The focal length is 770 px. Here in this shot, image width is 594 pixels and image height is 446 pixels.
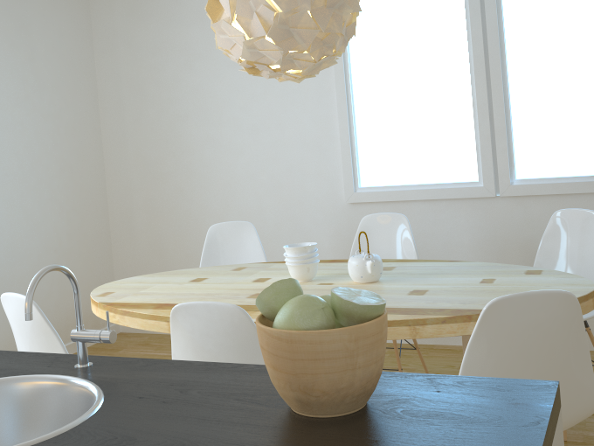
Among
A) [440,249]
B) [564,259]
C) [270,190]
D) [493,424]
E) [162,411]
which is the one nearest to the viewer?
[493,424]

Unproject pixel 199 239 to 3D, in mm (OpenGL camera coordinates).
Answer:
(-684, -112, -5440)

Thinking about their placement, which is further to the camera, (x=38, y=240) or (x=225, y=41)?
(x=38, y=240)

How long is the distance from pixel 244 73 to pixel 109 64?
111 cm

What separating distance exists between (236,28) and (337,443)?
2.11 metres

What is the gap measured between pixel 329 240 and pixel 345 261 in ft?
4.03

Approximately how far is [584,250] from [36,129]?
3.42 m

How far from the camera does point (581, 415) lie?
228cm

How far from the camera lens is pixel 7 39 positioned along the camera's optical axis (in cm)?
478

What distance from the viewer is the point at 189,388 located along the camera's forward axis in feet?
4.48

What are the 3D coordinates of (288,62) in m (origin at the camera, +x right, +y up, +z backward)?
(-0.03, 0.63, -2.99)

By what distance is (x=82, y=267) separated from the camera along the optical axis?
5438 mm

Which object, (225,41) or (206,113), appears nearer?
(225,41)

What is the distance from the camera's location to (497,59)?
4.43 meters

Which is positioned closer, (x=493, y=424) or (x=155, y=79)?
(x=493, y=424)

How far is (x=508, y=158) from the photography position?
451 cm

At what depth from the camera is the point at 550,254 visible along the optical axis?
3796mm

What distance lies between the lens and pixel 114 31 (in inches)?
216

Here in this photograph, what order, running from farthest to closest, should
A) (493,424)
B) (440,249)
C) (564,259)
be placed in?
(440,249)
(564,259)
(493,424)

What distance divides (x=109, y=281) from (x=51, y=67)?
63.4 inches

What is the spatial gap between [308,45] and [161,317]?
118 cm

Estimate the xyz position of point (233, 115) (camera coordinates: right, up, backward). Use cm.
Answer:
(-43, 73, -520)

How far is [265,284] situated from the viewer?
3.40 metres
